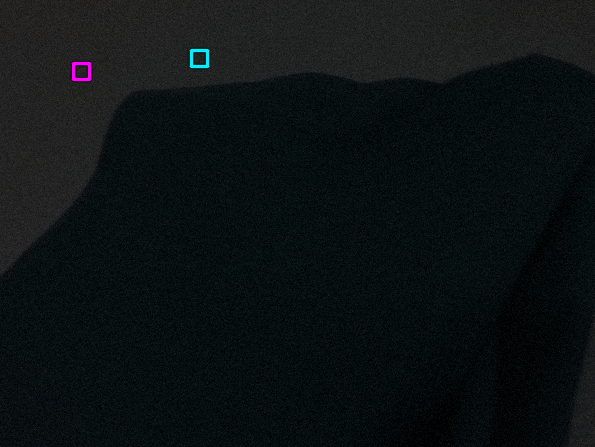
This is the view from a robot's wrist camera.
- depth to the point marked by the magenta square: 558 mm
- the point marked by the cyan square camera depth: 495 mm
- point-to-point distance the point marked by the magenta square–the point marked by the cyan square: 124 mm
